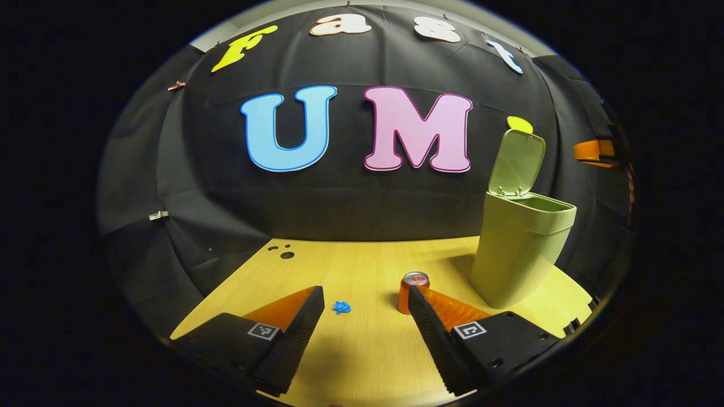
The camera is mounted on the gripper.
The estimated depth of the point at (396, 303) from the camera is 38.4 cm.
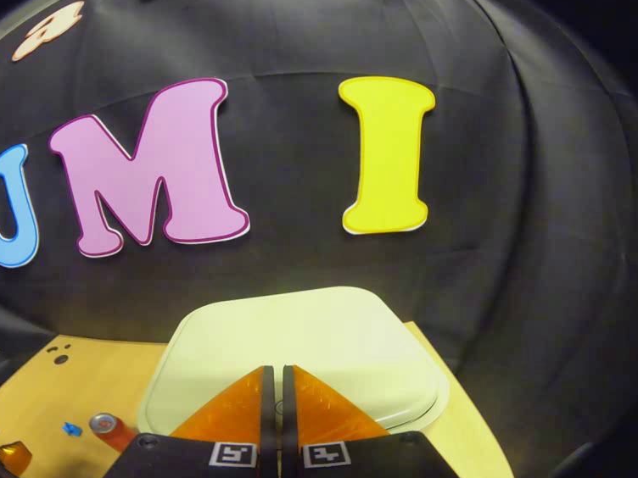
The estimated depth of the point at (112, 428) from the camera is 20.6 cm.
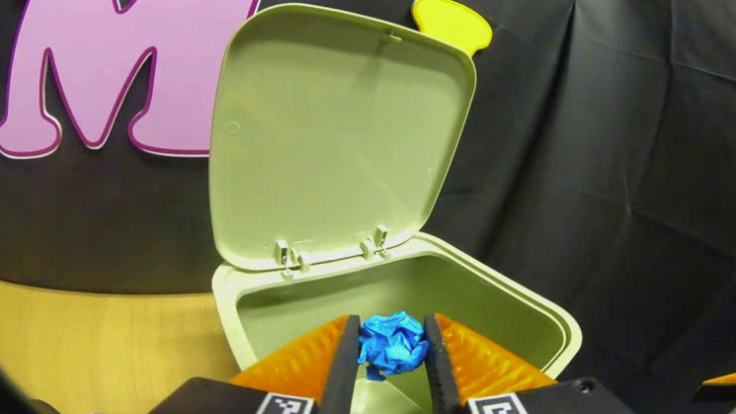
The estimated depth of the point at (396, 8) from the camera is 32.9 cm.
